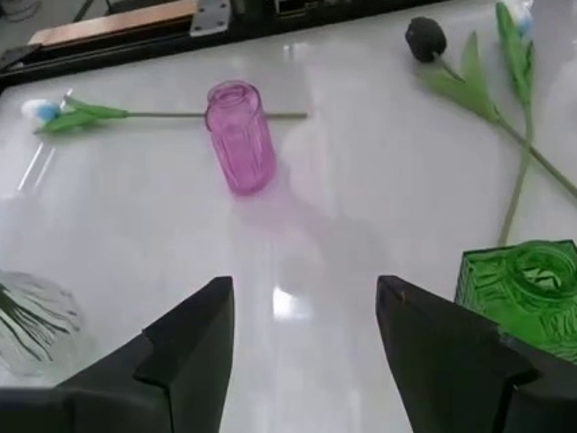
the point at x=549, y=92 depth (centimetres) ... 39.2
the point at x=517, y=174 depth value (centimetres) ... 33.8
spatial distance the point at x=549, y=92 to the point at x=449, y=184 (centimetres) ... 14.1
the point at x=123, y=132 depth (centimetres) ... 46.7
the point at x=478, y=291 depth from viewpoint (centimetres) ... 20.5
